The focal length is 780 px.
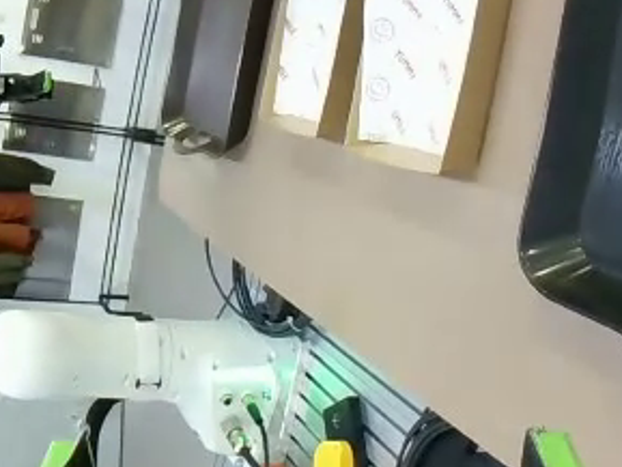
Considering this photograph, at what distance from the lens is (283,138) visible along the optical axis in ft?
2.497

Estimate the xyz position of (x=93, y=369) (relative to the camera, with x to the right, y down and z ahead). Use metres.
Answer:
(-0.267, 0.167, 0.925)

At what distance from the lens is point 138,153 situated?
4.297m

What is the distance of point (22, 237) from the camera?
3954 mm

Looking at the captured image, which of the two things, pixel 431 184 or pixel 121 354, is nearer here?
pixel 431 184

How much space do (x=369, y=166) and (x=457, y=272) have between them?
146 mm

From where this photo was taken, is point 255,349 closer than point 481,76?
No

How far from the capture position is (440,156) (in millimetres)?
494

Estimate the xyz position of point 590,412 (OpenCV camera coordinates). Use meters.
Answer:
(0.146, 0.093, 0.383)

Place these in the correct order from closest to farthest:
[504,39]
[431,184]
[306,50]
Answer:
[504,39] → [431,184] → [306,50]

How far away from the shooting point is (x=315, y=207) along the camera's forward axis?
2.243 ft

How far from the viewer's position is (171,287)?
3.855m

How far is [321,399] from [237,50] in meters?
0.425

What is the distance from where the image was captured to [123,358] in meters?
0.946

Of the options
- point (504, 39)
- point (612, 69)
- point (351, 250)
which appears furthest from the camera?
point (351, 250)

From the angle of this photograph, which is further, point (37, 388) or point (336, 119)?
point (37, 388)

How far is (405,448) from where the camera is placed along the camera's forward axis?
0.733 m

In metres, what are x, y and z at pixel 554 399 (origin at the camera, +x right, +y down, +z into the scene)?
(0.134, 0.091, 0.408)

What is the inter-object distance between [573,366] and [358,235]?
0.250 m

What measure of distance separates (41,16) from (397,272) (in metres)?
3.834

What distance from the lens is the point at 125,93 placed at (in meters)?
4.184

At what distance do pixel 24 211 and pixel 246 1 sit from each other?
3.376m

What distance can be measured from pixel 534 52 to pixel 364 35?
204mm
